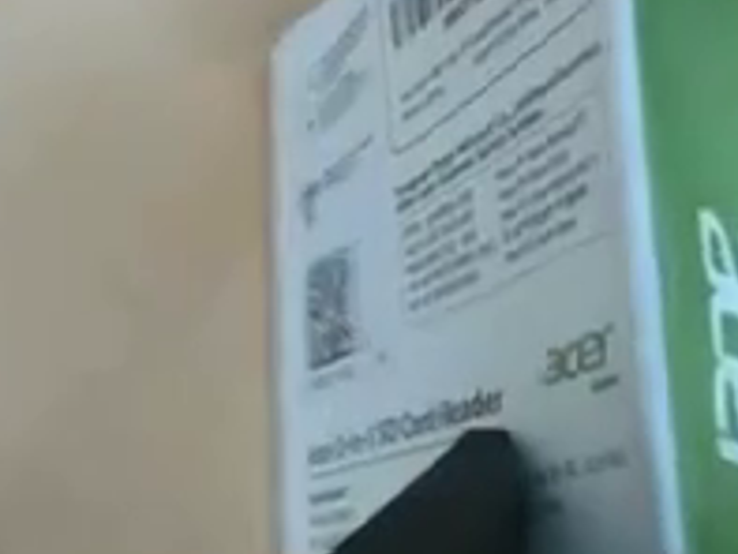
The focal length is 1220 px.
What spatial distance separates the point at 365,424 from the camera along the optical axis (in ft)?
0.42

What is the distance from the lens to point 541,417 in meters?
0.10

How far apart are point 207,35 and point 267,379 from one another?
0.149ft

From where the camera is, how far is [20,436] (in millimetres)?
140

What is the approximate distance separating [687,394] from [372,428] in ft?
0.16

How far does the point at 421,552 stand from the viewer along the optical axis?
0.265ft

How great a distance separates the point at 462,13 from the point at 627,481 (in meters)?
0.05

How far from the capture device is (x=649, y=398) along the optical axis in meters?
0.08

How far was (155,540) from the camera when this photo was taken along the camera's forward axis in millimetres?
145

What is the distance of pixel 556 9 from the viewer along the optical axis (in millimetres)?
100

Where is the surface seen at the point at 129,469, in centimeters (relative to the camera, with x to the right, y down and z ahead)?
(-2.7, 2.2, 14.5)

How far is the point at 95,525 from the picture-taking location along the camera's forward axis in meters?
0.14

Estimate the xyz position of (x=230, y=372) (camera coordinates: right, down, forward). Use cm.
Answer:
(-1.6, 1.2, 15.4)

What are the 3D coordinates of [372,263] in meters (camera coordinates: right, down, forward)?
(0.001, -0.001, 0.129)

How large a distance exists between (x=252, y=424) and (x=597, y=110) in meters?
0.08

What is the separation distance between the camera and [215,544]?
14.8cm
